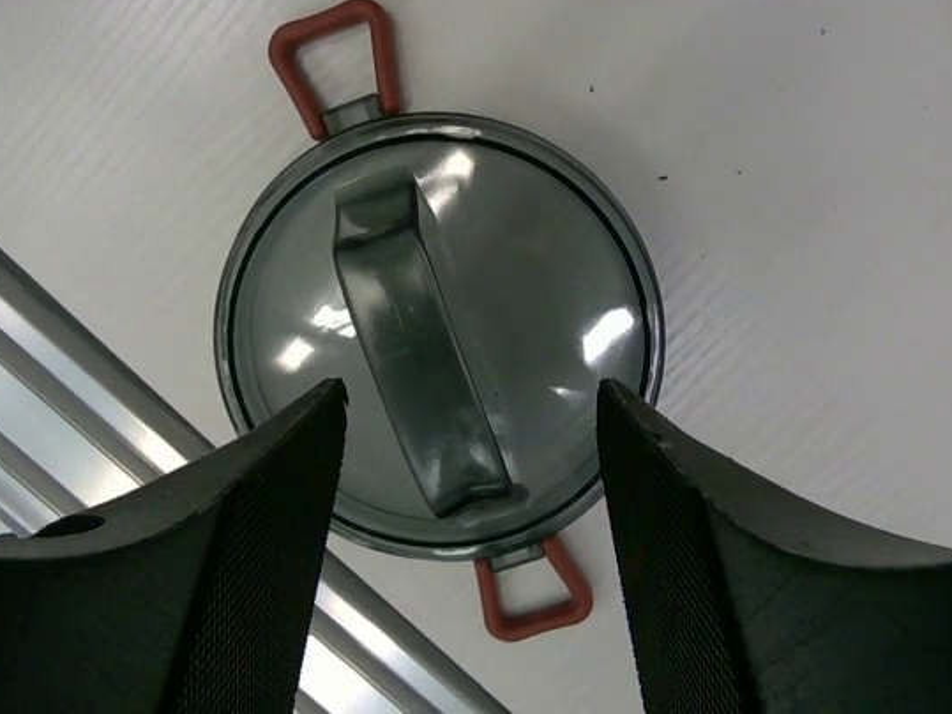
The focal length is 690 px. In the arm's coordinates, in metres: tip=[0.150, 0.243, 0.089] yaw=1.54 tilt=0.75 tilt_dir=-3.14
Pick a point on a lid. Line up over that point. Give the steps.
Lid: pixel (481, 352)
Going straight down, the gripper lands at: (472, 353)
Offset right in the picture ≈ 0.001 m
Offset up in the picture ≈ -0.007 m
Picture right, in the arm's axes = (cos(yaw), sin(yaw)) = (cos(1.54), sin(1.54)) = (0.031, 1.000)
Picture up, in the arm's axes = (-sin(yaw), cos(yaw)) = (-1.000, 0.031)
Move = offset right × picture right + offset up × picture up = 0.001 × (0.031, 1.000) + (-0.007) × (-1.000, 0.031) = (0.007, 0.001) m
Target = tip + move = (0.150, 0.243) + (0.007, 0.001) = (0.157, 0.244) m
Distance to move = √(0.007² + 0.001²) = 0.007 m
Lined up before moving (within 0.02 m)? 0.007 < 0.02, so yes
